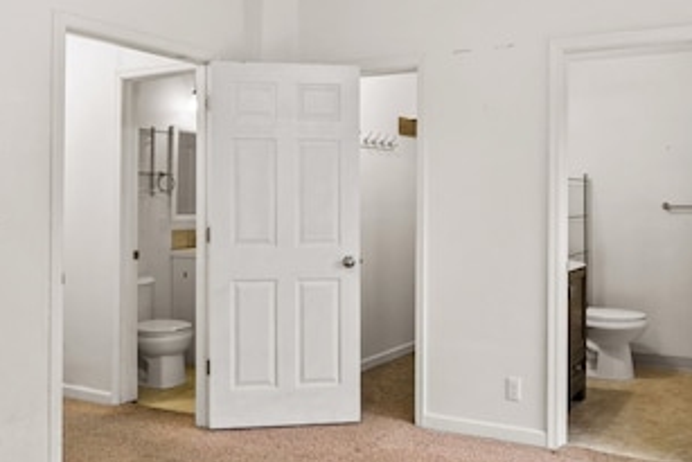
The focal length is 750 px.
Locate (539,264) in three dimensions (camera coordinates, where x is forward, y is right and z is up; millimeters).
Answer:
(3476, 930, -163)

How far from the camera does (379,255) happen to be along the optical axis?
5.46 m

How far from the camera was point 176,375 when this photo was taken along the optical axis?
194 inches

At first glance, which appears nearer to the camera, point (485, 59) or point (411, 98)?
point (485, 59)

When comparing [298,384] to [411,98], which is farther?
[411,98]

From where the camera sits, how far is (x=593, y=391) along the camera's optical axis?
442 centimetres

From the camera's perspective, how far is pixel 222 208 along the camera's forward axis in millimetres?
3957

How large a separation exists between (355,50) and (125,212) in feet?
5.20

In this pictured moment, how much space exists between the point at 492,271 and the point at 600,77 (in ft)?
7.61

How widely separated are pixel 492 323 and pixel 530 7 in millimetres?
1558

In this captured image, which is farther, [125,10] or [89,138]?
[89,138]

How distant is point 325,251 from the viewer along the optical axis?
397cm

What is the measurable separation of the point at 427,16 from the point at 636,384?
8.66ft

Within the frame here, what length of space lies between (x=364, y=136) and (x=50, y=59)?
2.48 metres

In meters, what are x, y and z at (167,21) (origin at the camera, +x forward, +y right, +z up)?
(3.71, -0.82, 1.01)

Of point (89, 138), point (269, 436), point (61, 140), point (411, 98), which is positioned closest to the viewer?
point (61, 140)

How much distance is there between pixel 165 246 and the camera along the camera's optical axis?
5.43 meters

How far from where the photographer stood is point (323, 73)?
3935mm

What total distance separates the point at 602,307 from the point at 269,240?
2534 millimetres

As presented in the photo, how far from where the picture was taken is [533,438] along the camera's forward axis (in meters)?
3.52

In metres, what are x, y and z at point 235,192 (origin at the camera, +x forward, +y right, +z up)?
(3.96, -0.54, 0.20)

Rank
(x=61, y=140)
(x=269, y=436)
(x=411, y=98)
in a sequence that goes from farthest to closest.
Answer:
(x=411, y=98) > (x=269, y=436) > (x=61, y=140)

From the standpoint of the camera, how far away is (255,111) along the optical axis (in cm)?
394
